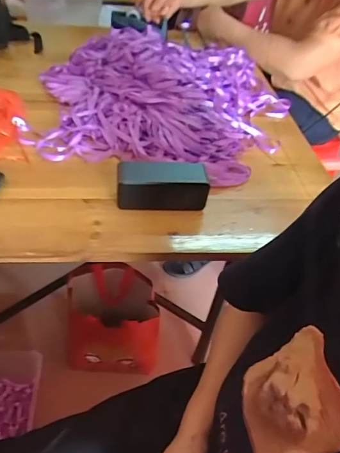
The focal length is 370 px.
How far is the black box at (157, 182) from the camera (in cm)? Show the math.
Edge pixels: (117, 185), (209, 187)
Actual size ≈ 13.3 cm
Size in pixels = √((209 − 117)² + (187 − 185)²) = 92 px
Distance = focal length × actual size ÷ size in pixels = 370 × 13.3 ÷ 92 = 53.5 cm
